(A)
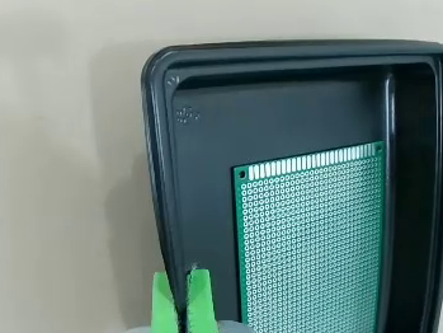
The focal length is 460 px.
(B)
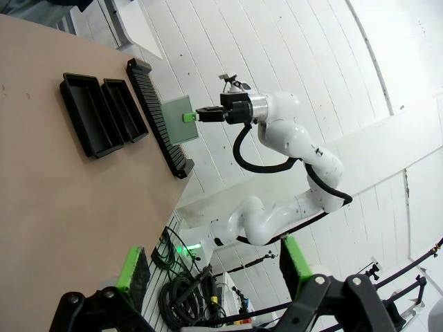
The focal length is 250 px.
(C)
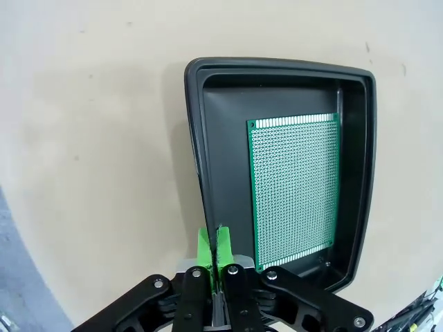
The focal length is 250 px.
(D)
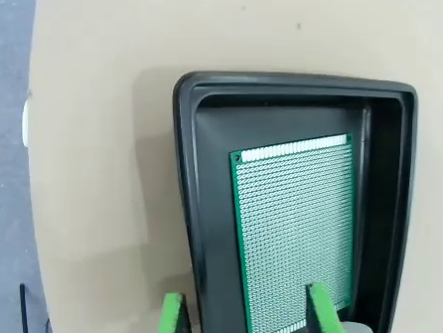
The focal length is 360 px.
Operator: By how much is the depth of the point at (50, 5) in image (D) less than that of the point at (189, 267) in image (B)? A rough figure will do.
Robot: 871 millimeters
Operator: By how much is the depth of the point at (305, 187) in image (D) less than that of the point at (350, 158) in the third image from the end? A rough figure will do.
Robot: 1802 millimeters
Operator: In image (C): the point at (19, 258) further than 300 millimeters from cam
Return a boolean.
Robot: False
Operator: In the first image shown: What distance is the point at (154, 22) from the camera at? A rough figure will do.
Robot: Approx. 173 millimeters
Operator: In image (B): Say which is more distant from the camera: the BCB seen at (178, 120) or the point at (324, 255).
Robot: The point at (324, 255)
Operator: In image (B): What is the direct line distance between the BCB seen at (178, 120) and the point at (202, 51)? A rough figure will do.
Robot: Approx. 1564 millimeters
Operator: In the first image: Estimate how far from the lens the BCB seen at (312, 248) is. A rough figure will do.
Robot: Approx. 183 millimeters
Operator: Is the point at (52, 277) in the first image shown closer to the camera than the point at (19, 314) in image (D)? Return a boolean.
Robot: True
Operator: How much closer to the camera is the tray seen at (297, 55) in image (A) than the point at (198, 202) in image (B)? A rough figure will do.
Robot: 2062 millimeters
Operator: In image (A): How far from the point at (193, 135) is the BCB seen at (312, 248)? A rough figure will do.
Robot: Approx. 70 millimeters
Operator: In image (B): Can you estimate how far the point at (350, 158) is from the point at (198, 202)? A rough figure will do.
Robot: Approx. 1411 millimeters
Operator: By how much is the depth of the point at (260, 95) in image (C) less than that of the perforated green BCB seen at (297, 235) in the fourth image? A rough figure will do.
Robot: 48 millimeters
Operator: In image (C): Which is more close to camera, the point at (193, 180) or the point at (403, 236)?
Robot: The point at (193, 180)
